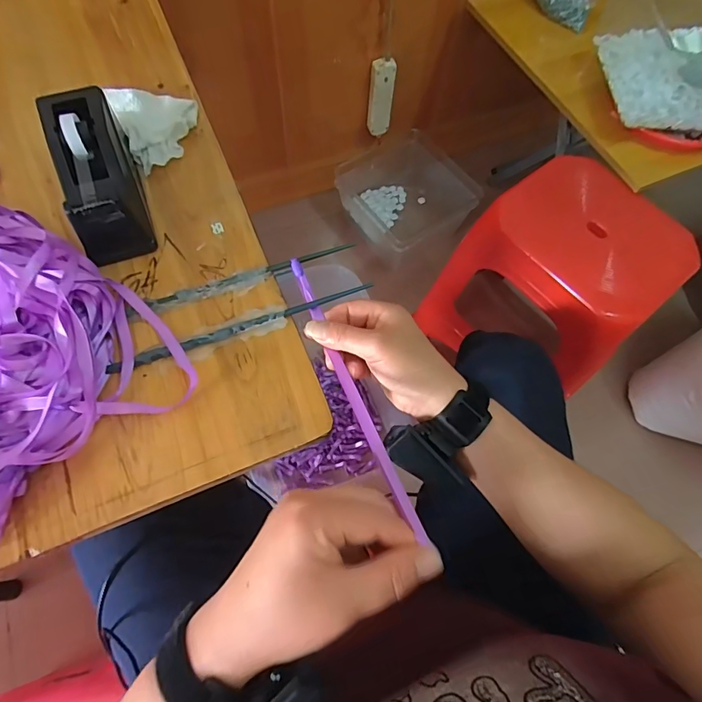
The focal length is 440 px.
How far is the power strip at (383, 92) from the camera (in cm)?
114.0
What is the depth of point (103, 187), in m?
0.38
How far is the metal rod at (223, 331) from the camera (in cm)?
38.7
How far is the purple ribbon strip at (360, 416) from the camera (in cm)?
34.3
